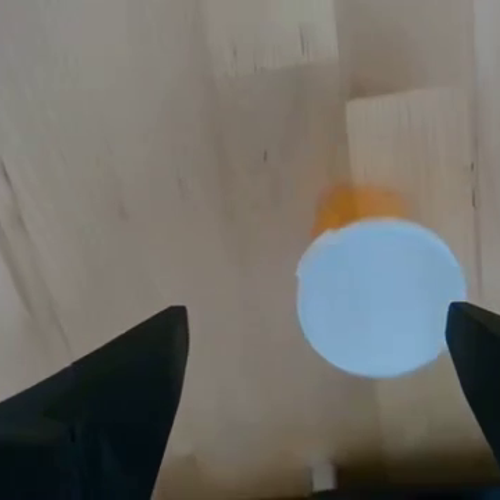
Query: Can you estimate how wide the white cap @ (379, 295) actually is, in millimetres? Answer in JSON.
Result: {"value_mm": 43}
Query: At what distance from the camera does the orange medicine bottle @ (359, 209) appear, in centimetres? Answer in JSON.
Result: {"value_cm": 17.7}
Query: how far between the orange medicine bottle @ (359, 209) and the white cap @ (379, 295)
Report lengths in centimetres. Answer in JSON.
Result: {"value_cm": 6.8}
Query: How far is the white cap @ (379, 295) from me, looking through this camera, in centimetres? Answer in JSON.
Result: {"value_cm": 11.4}
